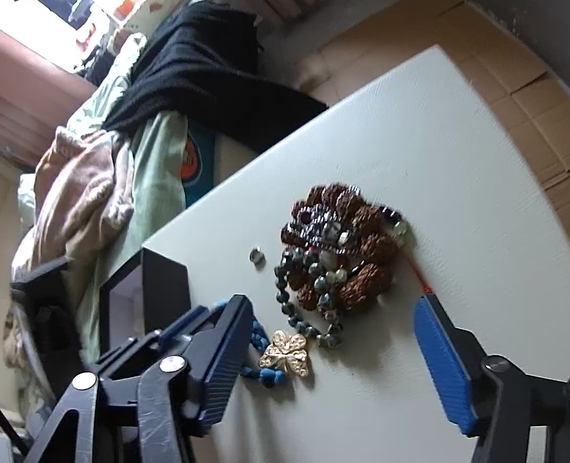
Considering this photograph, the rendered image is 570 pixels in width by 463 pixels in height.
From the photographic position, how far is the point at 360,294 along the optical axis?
0.176m

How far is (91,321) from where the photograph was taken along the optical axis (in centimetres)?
48.1

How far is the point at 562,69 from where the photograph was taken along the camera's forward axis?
1.422ft

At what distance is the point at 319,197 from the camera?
21.7 cm

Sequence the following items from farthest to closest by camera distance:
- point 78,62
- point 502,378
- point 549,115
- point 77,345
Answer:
point 78,62
point 549,115
point 77,345
point 502,378

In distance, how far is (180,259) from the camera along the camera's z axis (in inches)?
13.64

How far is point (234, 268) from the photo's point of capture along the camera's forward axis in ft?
0.916

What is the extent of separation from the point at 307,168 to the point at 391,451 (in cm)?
21.6

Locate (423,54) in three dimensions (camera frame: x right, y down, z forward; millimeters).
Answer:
(108, -144, 213)

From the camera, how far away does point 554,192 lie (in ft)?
1.458

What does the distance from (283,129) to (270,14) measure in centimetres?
79.9

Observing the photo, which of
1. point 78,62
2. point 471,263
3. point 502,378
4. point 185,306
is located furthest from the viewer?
point 78,62

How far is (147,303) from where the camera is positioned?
0.266 m

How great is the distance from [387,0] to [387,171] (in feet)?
3.863

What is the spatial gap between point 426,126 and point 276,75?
118.3 centimetres

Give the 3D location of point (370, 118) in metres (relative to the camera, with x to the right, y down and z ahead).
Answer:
(0.064, -0.088, 0.231)

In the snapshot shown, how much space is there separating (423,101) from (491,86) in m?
0.607

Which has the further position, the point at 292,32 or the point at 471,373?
the point at 292,32

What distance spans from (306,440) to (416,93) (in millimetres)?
258

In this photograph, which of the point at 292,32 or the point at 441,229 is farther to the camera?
the point at 292,32

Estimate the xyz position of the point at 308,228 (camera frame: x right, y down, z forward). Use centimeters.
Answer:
(1.6, -0.2, 21.3)

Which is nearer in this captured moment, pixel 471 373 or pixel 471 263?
pixel 471 373

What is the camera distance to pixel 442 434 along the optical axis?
0.129 metres
